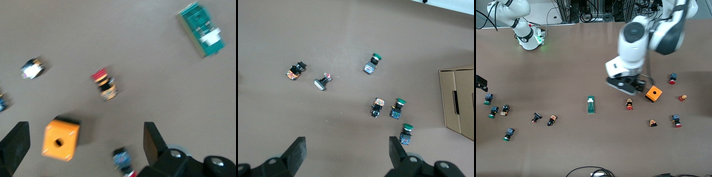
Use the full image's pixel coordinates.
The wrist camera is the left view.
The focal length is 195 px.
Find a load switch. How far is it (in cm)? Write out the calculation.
Pixel: (201, 29)
Opposite edges: (187, 7), (216, 52)
Apparent size = sqrt((216 - 187)^2 + (52 - 7)^2) = 54 px
Physical size ≈ 12.1 cm
Distance = focal length * physical size / apparent size = 195 * 12.1 / 54 = 43.7 cm
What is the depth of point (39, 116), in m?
0.538
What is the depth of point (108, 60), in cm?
49.4
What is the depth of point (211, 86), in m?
0.469
